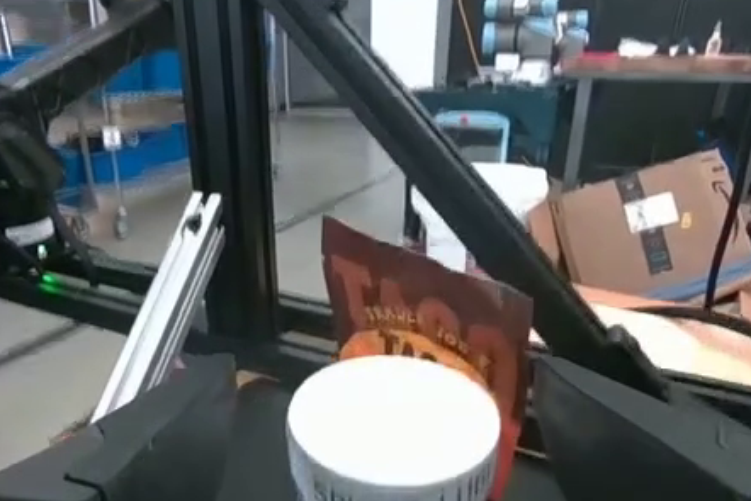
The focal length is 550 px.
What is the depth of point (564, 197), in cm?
198.5
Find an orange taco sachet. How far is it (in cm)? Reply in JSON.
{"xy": [420, 311], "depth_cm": 16.6}
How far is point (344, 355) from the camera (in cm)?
21.1
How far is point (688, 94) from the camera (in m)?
2.605
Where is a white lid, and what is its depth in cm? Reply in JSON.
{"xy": [393, 422], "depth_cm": 11.4}
